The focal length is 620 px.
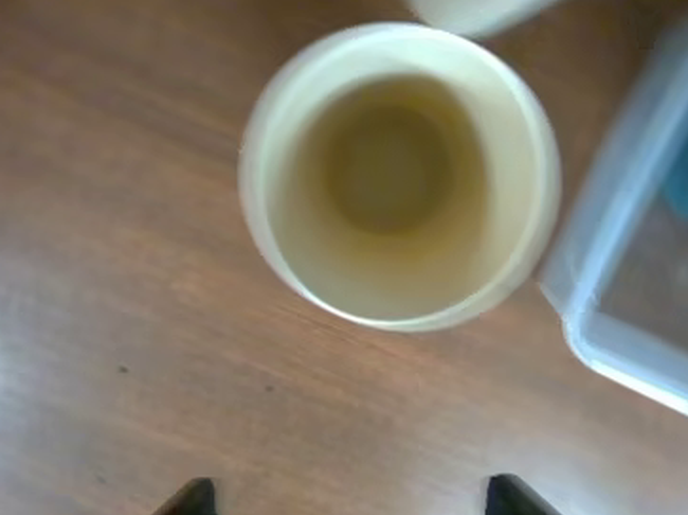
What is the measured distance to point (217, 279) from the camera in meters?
0.368

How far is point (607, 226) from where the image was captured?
0.850 ft

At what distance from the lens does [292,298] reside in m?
0.367

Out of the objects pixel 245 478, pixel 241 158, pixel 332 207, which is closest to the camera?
pixel 332 207

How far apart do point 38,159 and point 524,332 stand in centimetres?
30.1

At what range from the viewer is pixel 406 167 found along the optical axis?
33.9 centimetres

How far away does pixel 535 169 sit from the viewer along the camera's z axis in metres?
0.186

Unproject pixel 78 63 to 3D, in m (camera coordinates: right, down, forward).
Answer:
(-0.148, -0.108, 0.352)

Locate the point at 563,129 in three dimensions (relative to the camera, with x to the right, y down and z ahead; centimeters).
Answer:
(12.2, -7.1, 34.1)

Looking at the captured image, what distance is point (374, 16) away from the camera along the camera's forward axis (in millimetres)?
338

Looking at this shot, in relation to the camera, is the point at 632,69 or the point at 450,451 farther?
the point at 450,451

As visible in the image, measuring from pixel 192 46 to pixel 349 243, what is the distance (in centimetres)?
14.6

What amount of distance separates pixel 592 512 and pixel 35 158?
40.2cm

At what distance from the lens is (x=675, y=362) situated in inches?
13.95

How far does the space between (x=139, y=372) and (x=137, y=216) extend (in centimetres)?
9.6

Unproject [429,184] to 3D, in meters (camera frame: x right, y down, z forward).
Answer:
(0.047, -0.040, 0.340)

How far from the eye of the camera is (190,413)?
1.257 feet

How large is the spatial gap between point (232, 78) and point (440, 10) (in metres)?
0.119

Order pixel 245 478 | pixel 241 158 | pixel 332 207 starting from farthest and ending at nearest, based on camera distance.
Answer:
pixel 245 478 > pixel 241 158 > pixel 332 207

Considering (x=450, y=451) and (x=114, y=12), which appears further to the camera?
(x=450, y=451)

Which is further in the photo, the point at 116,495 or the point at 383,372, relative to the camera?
the point at 116,495

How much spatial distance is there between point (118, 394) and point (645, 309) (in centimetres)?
32.5

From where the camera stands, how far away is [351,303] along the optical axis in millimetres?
202
